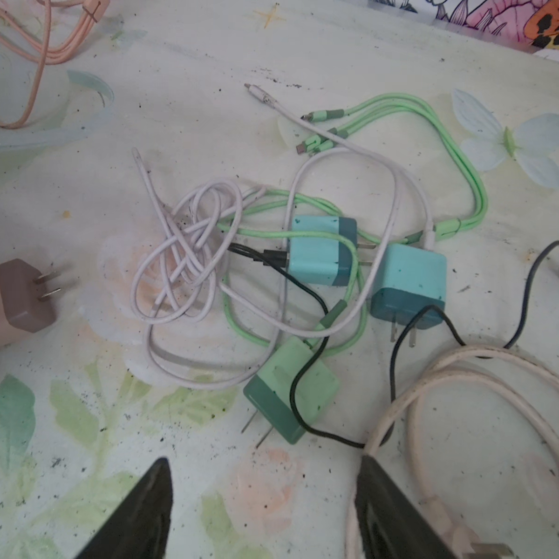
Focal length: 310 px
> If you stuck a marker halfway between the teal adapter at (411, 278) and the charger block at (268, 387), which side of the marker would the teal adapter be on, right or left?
right
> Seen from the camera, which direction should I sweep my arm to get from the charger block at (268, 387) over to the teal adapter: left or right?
right
